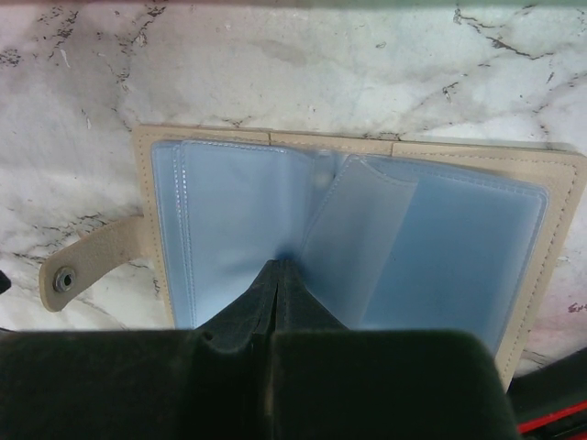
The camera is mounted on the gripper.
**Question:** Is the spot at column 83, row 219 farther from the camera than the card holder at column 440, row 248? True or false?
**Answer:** True.

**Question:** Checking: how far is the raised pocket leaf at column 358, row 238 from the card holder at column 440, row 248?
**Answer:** 1.2 in.

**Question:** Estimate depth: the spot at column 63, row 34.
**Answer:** 5.3 in.

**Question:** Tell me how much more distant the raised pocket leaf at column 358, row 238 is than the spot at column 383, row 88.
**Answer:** 0.8 in.

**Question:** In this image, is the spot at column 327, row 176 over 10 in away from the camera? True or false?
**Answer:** False.

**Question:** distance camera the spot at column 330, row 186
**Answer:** 5.2 in.

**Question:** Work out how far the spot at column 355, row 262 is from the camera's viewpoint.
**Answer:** 5.5 in.

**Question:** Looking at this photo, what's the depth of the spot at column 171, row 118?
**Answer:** 5.5 in.

